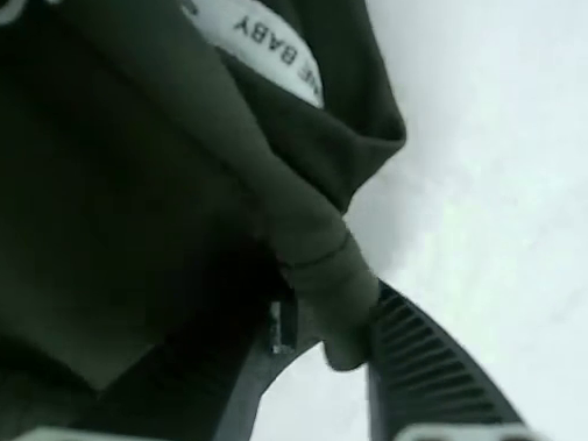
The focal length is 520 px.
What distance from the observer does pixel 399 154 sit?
10.4cm

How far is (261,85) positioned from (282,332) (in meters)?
0.059

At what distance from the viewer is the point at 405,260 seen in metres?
0.117

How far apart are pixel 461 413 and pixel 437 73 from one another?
59mm

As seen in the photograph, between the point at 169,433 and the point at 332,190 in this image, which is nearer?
the point at 169,433

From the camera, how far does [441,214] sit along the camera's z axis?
0.109m

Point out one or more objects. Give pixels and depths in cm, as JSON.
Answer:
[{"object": "black shirt", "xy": [115, 190], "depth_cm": 11.4}, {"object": "white neck label", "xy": [254, 40], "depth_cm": 9.1}]

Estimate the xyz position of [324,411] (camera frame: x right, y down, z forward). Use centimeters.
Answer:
(0.9, 5.4, 14.8)

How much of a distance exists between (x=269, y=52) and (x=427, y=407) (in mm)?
66

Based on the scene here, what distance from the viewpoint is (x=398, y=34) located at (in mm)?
92

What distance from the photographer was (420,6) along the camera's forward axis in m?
0.089

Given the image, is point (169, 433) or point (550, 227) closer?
point (169, 433)

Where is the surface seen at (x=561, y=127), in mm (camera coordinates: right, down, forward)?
(50, -17, 95)

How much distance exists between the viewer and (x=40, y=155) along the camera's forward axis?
110 mm

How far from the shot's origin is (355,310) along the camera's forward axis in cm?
10.9

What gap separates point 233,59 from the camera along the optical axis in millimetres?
92

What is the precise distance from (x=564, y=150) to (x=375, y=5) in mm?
45
